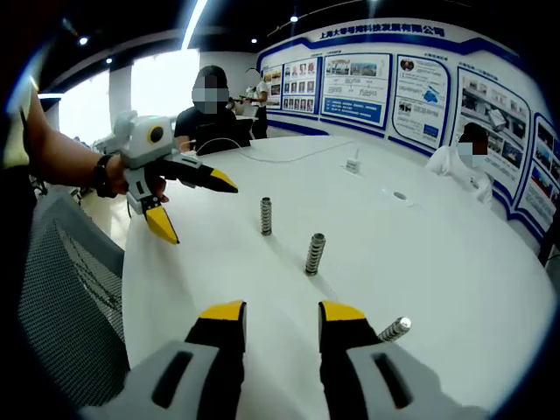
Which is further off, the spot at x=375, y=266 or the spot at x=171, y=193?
spot at x=171, y=193
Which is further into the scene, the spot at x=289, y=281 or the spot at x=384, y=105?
spot at x=384, y=105
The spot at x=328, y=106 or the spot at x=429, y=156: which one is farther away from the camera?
spot at x=328, y=106
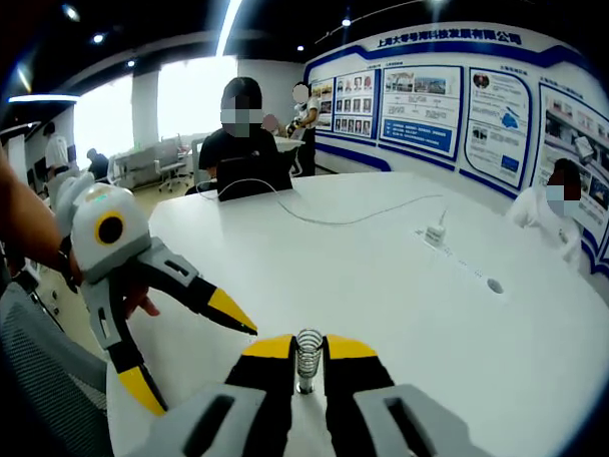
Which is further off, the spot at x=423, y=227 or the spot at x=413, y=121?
spot at x=413, y=121
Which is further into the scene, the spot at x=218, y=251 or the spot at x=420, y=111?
spot at x=420, y=111
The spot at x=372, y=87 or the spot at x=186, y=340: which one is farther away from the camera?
spot at x=372, y=87
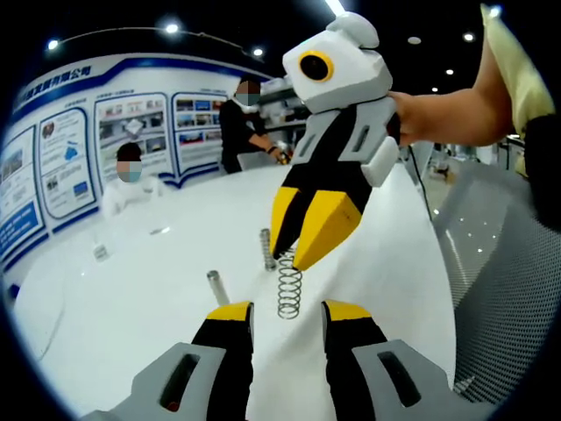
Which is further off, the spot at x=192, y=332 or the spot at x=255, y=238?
spot at x=255, y=238
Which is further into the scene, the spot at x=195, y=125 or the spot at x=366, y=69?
spot at x=195, y=125
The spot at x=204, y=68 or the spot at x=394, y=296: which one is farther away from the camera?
spot at x=204, y=68
